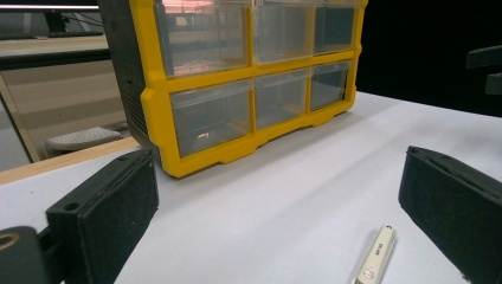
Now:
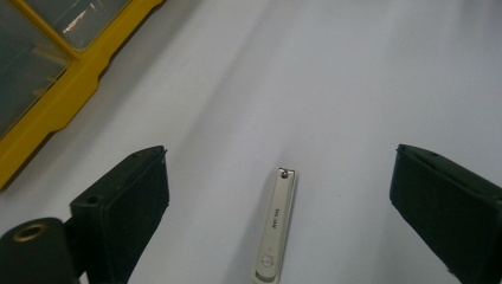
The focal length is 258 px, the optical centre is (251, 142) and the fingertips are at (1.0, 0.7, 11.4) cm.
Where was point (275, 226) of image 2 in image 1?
[378, 254]
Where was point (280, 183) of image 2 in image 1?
[384, 230]
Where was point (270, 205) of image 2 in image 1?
[375, 241]
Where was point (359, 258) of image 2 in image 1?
out of view
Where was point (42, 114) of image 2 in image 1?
[221, 149]
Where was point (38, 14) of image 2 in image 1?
[254, 105]
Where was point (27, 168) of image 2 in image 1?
[195, 175]
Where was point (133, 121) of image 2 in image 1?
[272, 174]
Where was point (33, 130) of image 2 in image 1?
[212, 155]
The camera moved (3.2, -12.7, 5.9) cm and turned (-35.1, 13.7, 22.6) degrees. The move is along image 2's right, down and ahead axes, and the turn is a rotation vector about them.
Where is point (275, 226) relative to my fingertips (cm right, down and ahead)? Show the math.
Match in image 1: (378, 254)
Lens distortion: small
With the camera's turn undone = (378, 254) rotated by (35.1, -13.7, -22.6) degrees = (306, 50)
Disparity in y = 50 - 226 = -176 px
Pixels from centre = 50 - 142 = -92 px
Depth = (focal length * move down - pixels from centre * move ahead) / disparity = (258 * (-12.7) - (-92) * 5.9) / (-176) = (-3276.6 - (-542.8)) / (-176) = -2733.8 / (-176) = 15.5 cm
Right of the camera = (x - centre x) * depth / focal length = (275 - 251) * 15.5 / 258 = 1.4 cm
Down from the camera = (y - centre y) * depth / focal length = (226 - 142) * 15.5 / 258 = 5.0 cm
Offset = (right, down, depth) - fingertips = (1.4, 5.0, 15.5) - (1.0, 0.7, 11.4) = (0.4, 4.3, 4.1) cm
Would the fingertips close on that exact spot? no
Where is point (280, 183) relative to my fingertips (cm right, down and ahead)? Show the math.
Match in image 1: (384, 230)
Lens distortion: small
With the camera's turn undone = (384, 230) rotated by (35.1, -13.7, -22.6) degrees = (307, 26)
Disparity in y = 26 - 183 = -157 px
Pixels from centre = 26 - 142 = -116 px
Depth = (focal length * move down - pixels from centre * move ahead) / disparity = (258 * (-12.7) - (-116) * 5.9) / (-157) = (-3276.6 - (-684.4)) / (-157) = -2592.2 / (-157) = 16.5 cm
Right of the camera = (x - centre x) * depth / focal length = (280 - 251) * 16.5 / 258 = 1.9 cm
Down from the camera = (y - centre y) * depth / focal length = (183 - 142) * 16.5 / 258 = 2.6 cm
Offset = (right, down, depth) - fingertips = (1.9, 2.6, 16.5) - (1.0, 0.7, 11.4) = (0.9, 1.9, 5.1) cm
Would the fingertips close on that exact spot? no
